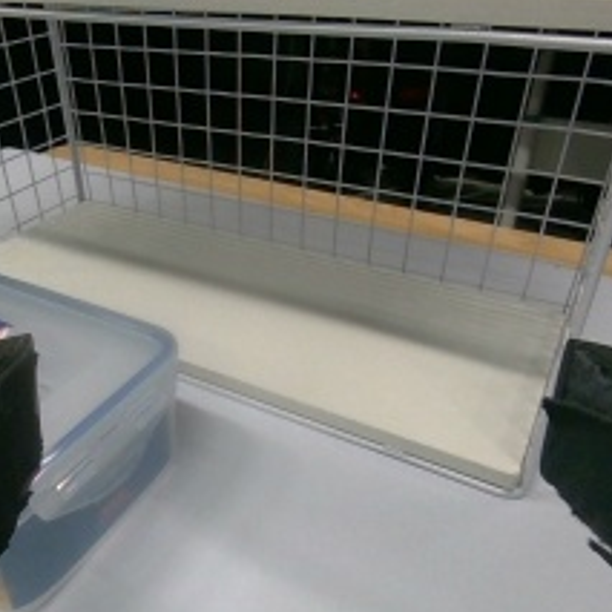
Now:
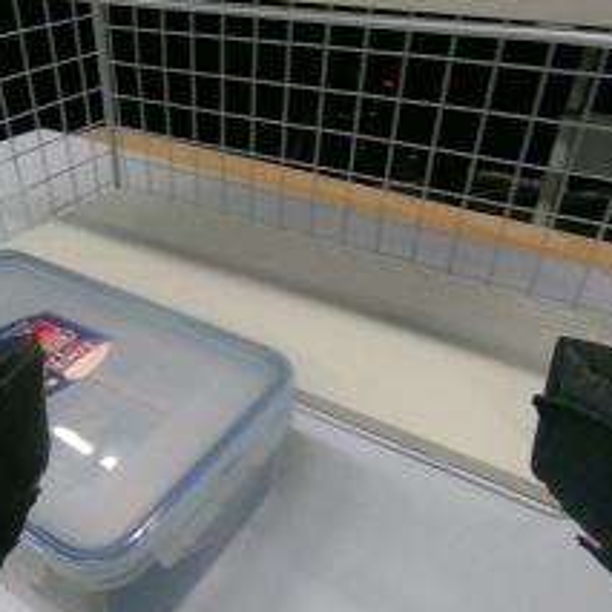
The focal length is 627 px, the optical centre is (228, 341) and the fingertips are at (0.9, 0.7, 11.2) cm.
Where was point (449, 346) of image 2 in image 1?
[404, 340]
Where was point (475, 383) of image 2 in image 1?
[428, 375]
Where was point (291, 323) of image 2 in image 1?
[246, 324]
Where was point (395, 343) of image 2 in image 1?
[349, 339]
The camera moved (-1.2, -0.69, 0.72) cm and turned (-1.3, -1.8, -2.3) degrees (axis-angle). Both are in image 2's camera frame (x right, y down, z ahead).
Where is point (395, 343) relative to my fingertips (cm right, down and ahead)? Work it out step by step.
Match in image 1: (349, 339)
Lens distortion: small
Without the rotation = (349, 339) rotated by (1.3, 1.8, 2.3) degrees = (370, 330)
Disparity in x = 370 − 395 = -25 px
Pixels from centre = 370 − 228 = 142 px
Depth = (focal length × move right − pixels from centre × move ahead) ÷ disparity = (627 × (-1.2) − 142 × 0.72) ÷ (-25) = (-752.4 − 102.24) ÷ (-25) = -854.64 ÷ (-25) = 34.2 cm
Right of the camera = (x − centre x) × depth ÷ focal length = (395 − 228) × 34.2 ÷ 627 = 9.1 cm
Down from the camera = (y − centre y) × depth ÷ focal length = (343 − 341) × 34.2 ÷ 627 = 0.1 cm
From the fingertips = (right, down, depth) − fingertips = (9.1, 0.1, 34.2) − (0.9, 0.7, 11.2) = (8.2, -0.6, 23.0) cm
Between the fingers? no
